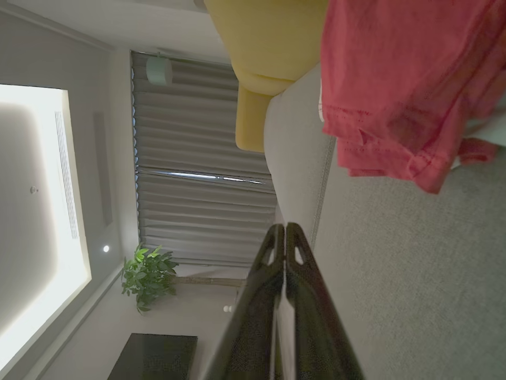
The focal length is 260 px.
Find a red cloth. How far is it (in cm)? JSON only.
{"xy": [419, 62], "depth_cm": 12.4}
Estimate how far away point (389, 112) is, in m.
0.119
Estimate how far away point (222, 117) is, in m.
3.429
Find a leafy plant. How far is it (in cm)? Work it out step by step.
Position in the image: (149, 273)
Endpoints: (147, 311), (151, 252)
Size in pixels = sqrt((151 - 147)**2 + (311 - 252)**2) = 59 px
Real size ~ 72.2 cm
Distance from the camera = focal length * real size / size in pixels = 260 * 72.2 / 59 = 318.2 cm
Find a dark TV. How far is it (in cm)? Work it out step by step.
Position in the image: (156, 355)
Endpoints: (119, 356), (193, 356)
Size in pixels = 193 - 119 = 74 px
Real size ~ 70.1 cm
Distance from the camera = focal length * real size / size in pixels = 260 * 70.1 / 74 = 246.3 cm
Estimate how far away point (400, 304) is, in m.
0.191
